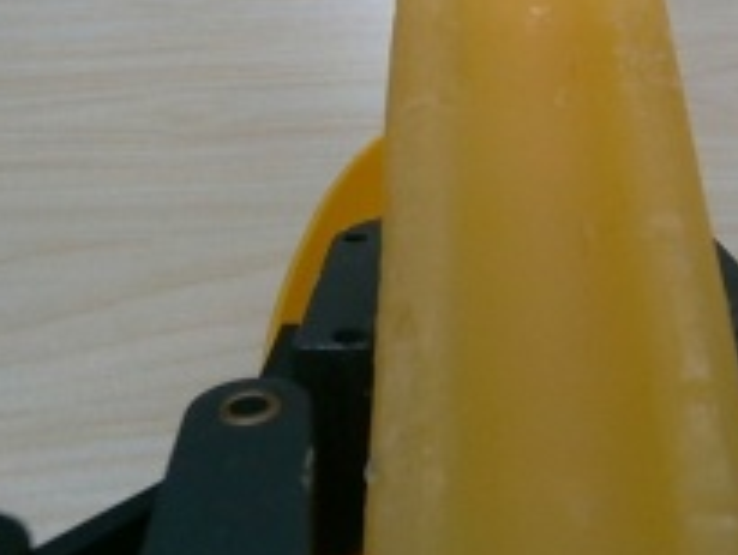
I want to know how far the surface at (563, 362) is from the camera. Use cm.

~6.8 centimeters

Depth reading at the surface at (628, 441)? Use cm.

~6.5 centimeters

Tell me the distance between the camera and the surface at (117, 41). Use cm.

~27.6 centimeters

Quick one: depth of the surface at (5, 373)? Use cm.

~20.5 centimeters

Which is closer to where the photo was taken from, the surface at (549, 308) or the surface at (131, 376)?

the surface at (549, 308)

